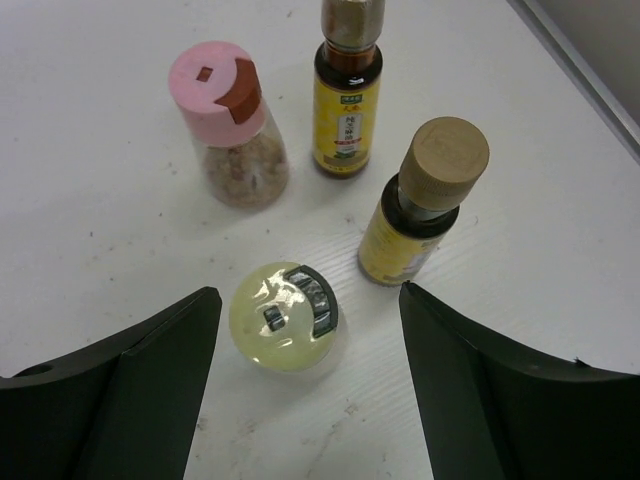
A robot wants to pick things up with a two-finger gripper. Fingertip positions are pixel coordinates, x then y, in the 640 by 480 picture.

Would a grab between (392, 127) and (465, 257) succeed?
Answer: Yes

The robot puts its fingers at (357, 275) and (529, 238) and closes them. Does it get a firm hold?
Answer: No

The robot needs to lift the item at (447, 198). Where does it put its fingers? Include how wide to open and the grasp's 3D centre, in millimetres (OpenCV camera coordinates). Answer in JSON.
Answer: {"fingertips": [[374, 164], [480, 221]], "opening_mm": 50, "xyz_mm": [44, -22, 166]}

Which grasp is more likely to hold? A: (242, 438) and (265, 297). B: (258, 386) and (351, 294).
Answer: B

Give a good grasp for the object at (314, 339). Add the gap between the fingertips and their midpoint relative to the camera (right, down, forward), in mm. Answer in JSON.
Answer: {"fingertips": [[233, 367], [343, 278]], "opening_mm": 69, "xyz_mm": [-16, 39, 195]}

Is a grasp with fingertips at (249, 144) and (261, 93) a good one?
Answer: No

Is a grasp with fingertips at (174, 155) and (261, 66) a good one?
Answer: Yes

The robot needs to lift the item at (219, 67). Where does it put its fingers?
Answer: [[172, 138], [282, 100]]

